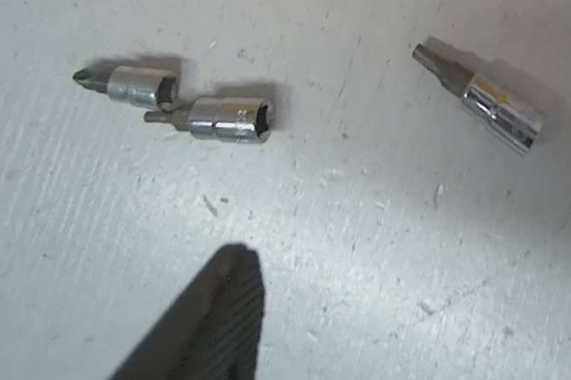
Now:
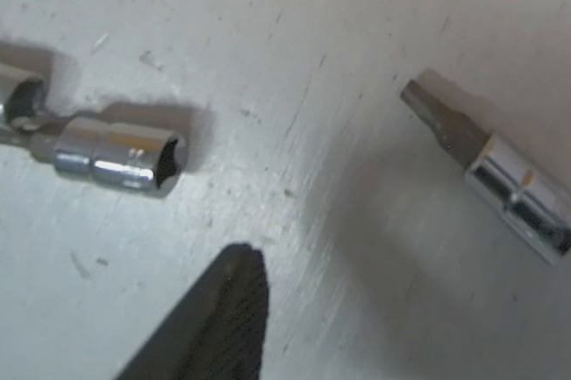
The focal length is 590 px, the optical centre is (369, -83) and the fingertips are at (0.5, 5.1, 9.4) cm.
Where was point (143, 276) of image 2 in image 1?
[252, 207]
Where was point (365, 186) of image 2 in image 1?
[397, 124]
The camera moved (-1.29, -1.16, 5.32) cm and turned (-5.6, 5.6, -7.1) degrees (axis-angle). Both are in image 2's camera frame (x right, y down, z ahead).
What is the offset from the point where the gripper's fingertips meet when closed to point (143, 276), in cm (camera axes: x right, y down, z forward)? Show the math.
Same point in image 1: (252, 207)
Lens distortion: small
With the camera's turn undone = (252, 207) rotated by (5.6, -5.6, 7.1) degrees = (166, 126)
Disparity in y = 126 - 276 = -150 px
Pixels from centre = 126 - (-83) = 209 px
Depth = (focal length * move down - pixels from centre * move ahead) / disparity = (590 * (-1.16) - 209 * 5.32) / (-150) = (-684.4 - 1111.88) / (-150) = -1796.28 / (-150) = 12.0 cm
Right of the camera ≈ -4.6 cm
Down from the camera ≈ 6.9 cm
From the fingertips = (right, down, depth) - fingertips = (-4.6, 6.9, 12.0) - (0.5, 5.1, 9.4) = (-5.1, 1.8, 2.6) cm
If I closed now, would that point be between the fingertips? no
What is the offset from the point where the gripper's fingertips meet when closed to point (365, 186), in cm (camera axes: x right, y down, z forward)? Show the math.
Same point in image 1: (397, 124)
Lens distortion: small
With the camera's turn undone = (397, 124) rotated by (5.6, -5.6, 7.1) degrees = (318, 60)
Disparity in y = 60 - 186 = -126 px
Pixels from centre = 60 - (-83) = 143 px
Depth = (focal length * move down - pixels from centre * move ahead) / disparity = (590 * (-1.16) - 143 * 5.32) / (-126) = (-684.4 - 760.76) / (-126) = -1445.16 / (-126) = 11.5 cm
Right of the camera ≈ -0.1 cm
Down from the camera ≈ 4.9 cm
From the fingertips = (right, down, depth) - fingertips = (-0.1, 4.9, 11.5) - (0.5, 5.1, 9.4) = (-0.6, -0.2, 2.1) cm
If I closed now, would that point be between the fingertips? no
